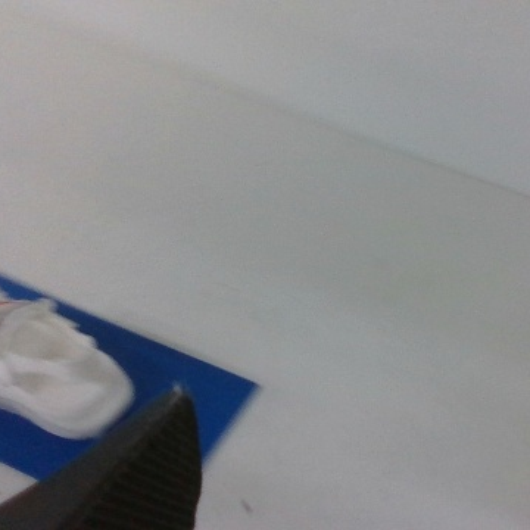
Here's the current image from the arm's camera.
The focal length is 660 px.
The shoe located at (5,355) lies ahead of the gripper tips, along the gripper axis, by 8.1 inches.
To grasp the shoe located at (5,355), the jaws have to slide left.
